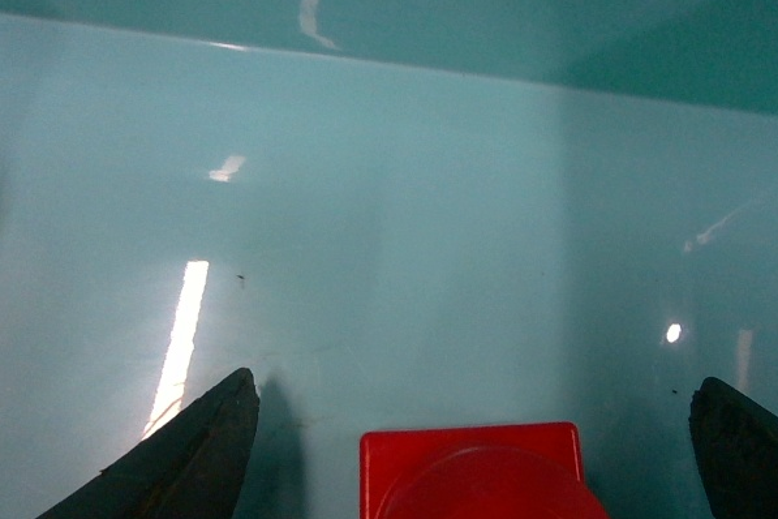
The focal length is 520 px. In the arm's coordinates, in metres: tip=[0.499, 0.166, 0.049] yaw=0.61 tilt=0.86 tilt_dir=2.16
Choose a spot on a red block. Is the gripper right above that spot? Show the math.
Red block: pixel (476, 504)
Where the gripper would land: (471, 394)
Error right in the picture ≈ -0.003 m
Error up in the picture ≈ -0.019 m
Picture right, in the arm's axes = (cos(yaw), sin(yaw)) = (cos(0.61), sin(0.61)) = (0.820, 0.573)
Picture up, in the arm's axes = (-sin(yaw), cos(yaw)) = (-0.573, 0.820)
Move = error right * picture right + error up * picture up = -0.003 * (0.820, 0.573) + (-0.019) * (-0.573, 0.820) = (0.008, -0.017) m
Goal = tip + move = (0.499, 0.166) + (0.008, -0.017) = (0.507, 0.149) m
Length of the move = sqrt(0.008^2 + (-0.017)^2) = 0.019 m
Lined up (within 0.02 m)? 0.019 < 0.02, so yes
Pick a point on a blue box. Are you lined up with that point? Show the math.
Blue box: pixel (418, 210)
Where the gripper would land: (471, 394)
Error right in the picture ≈ -0.011 m
Error up in the picture ≈ 0.040 m
Picture right, in the arm's axes = (cos(yaw), sin(yaw)) = (cos(0.61), sin(0.61)) = (0.820, 0.573)
Picture up, in the arm's axes = (-sin(yaw), cos(yaw)) = (-0.573, 0.820)
Move = error right * picture right + error up * picture up = -0.011 * (0.820, 0.573) + 0.040 * (-0.573, 0.820) = (-0.032, 0.026) m
Goal = tip + move = (0.499, 0.166) + (-0.032, 0.026) = (0.467, 0.192) m
Length of the move = sqrt((-0.032)^2 + 0.026^2) = 0.041 m
Lined up (within 0.02 m)? 0.041 >= 0.02, so no
